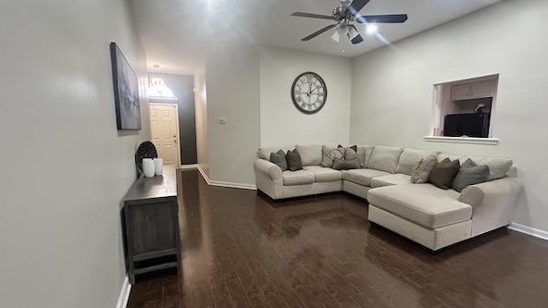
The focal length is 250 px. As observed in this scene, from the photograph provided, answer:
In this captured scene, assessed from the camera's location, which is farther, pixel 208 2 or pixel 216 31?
pixel 216 31

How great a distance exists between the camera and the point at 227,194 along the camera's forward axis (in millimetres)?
4707

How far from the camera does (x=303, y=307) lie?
1794 millimetres

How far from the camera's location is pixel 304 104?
17.5ft

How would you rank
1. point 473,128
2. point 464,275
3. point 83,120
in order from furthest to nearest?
point 473,128
point 464,275
point 83,120

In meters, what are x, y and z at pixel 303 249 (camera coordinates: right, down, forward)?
(0.32, 1.03, 2.64)

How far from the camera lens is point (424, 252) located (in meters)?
2.53

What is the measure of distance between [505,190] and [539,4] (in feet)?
7.20

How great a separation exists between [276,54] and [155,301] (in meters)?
4.53

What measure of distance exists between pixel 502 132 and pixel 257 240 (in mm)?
3463

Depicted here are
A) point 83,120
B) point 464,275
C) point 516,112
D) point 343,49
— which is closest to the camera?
point 83,120

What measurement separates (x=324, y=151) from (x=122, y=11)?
151 inches

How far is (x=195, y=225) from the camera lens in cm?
330

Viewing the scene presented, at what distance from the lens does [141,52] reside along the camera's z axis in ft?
14.0

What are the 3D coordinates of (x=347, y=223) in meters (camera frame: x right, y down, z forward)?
(1.00, 0.95, 3.32)

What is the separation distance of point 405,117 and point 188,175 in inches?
211

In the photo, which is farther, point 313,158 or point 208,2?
point 313,158

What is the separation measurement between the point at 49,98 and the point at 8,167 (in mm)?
360

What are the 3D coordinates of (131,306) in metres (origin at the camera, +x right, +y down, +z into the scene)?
(-1.05, 1.13, 1.83)

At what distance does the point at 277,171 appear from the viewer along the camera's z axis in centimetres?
415

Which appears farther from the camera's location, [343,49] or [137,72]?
[343,49]

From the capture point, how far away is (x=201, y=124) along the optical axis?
6.39 m

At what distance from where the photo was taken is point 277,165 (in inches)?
176
